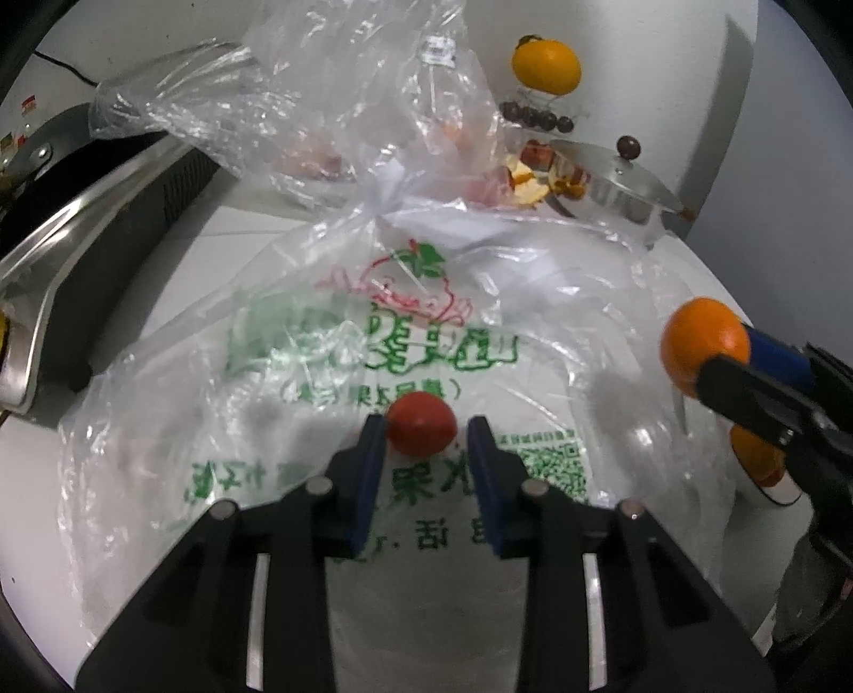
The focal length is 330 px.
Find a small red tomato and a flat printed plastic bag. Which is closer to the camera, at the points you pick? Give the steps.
Small red tomato: pixel (421, 422), depth ≈ 11.8 cm
Flat printed plastic bag: pixel (341, 341), depth ≈ 15.9 cm
Compare the depths: 11.8 < 15.9
Closer: small red tomato
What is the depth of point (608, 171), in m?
0.243
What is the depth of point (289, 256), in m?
0.149
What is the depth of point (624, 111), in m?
0.430
